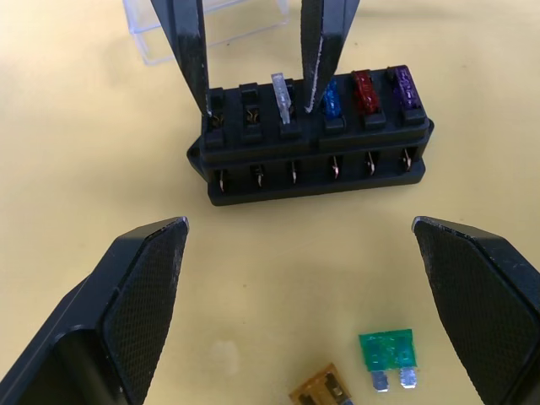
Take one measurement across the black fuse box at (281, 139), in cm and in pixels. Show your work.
Actual size ≈ 10.8 cm
Edges: (188, 150), (431, 122)
Size in pixels = √((431 - 188)² + (150 - 122)²) = 245 px
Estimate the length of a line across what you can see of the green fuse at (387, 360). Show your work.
Actual size ≈ 1.7 cm
Edges: (365, 364), (414, 357)
Size in pixels = √((414 - 365)² + (364 - 357)²) = 49 px
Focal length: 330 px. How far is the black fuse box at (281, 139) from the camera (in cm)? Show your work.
Depth = focal length · actual size / size in pixels = 330 · 10.8 / 245 = 14.5 cm
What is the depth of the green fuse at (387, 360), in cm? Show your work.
Depth = focal length · actual size / size in pixels = 330 · 1.7 / 49 = 11.4 cm
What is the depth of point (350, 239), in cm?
14.2
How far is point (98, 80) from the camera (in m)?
0.203
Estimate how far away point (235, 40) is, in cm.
20.7
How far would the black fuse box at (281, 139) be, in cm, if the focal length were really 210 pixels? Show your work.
Depth = focal length · actual size / size in pixels = 210 · 10.8 / 245 = 9.3 cm
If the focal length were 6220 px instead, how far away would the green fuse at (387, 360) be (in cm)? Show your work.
Depth = focal length · actual size / size in pixels = 6220 · 1.7 / 49 = 215.8 cm
